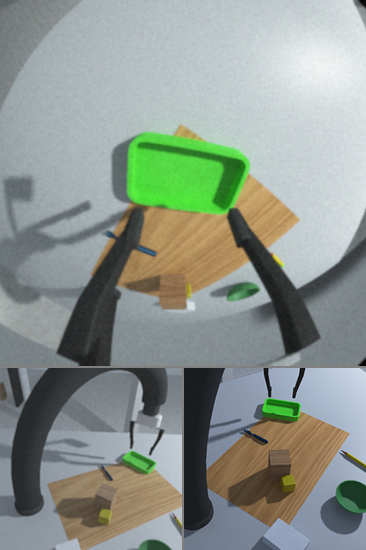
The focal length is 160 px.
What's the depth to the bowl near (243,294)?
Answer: Approximately 38.1 cm.
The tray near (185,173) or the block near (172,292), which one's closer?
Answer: The tray is closer.
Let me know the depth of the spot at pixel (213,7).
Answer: Close to 8.8 cm.
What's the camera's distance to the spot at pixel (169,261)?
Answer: Roughly 27.9 cm from the viewpoint.
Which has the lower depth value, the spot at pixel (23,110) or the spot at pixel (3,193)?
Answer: Pretty sure it's the spot at pixel (23,110).
